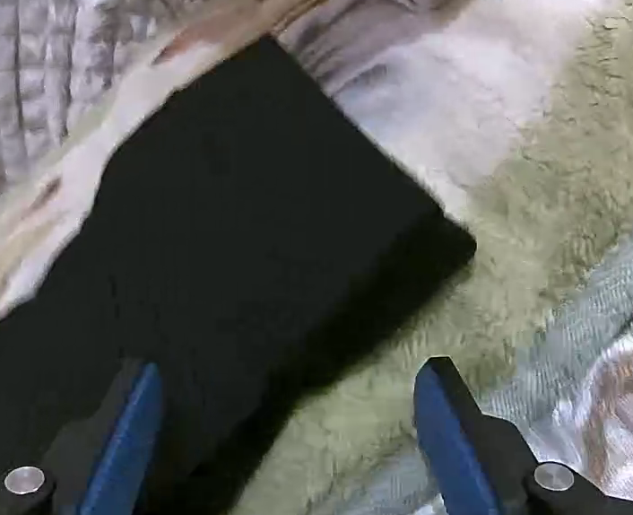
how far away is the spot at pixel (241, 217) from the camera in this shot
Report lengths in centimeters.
17.2 centimeters
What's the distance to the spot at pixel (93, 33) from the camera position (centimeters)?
48.7 centimeters
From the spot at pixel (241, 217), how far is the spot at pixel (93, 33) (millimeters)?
428 millimeters
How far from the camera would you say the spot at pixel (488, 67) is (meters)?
0.169 meters
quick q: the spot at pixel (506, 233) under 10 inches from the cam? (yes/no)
yes
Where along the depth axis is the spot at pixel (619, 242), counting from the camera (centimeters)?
11.8 centimeters
